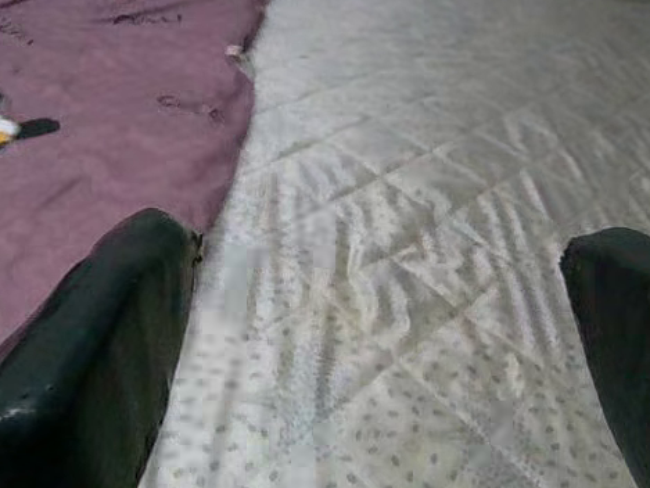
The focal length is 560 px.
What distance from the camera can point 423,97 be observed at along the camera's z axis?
0.847 meters

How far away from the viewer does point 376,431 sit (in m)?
0.457

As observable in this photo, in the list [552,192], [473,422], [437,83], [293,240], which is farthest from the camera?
[437,83]

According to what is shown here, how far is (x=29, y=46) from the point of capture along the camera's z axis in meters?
0.770

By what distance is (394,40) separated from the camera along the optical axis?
0.978 meters

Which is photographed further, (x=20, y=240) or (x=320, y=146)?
(x=320, y=146)

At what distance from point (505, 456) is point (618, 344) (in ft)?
1.352

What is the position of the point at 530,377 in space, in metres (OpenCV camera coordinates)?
(0.185, 0.120, 0.511)

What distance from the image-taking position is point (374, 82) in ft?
2.819

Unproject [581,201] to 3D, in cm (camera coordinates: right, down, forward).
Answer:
(32.7, -5.4, 71.0)

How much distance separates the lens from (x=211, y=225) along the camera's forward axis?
22.96 inches

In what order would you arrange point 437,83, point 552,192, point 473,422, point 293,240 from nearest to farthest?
point 473,422 < point 293,240 < point 552,192 < point 437,83

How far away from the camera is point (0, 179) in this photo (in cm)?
58.2

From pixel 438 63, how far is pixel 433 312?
54.3 centimetres

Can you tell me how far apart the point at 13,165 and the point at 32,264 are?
0.503 ft

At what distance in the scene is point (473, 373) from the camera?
50.6cm

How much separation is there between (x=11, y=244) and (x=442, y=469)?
42.2cm

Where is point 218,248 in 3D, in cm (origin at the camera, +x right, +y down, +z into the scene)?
(-10.8, 0.5, 57.6)

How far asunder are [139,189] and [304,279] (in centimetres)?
19.7

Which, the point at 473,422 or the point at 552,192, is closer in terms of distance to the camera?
the point at 473,422

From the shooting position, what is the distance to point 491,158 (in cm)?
75.3

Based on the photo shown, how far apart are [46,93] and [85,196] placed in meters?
0.211
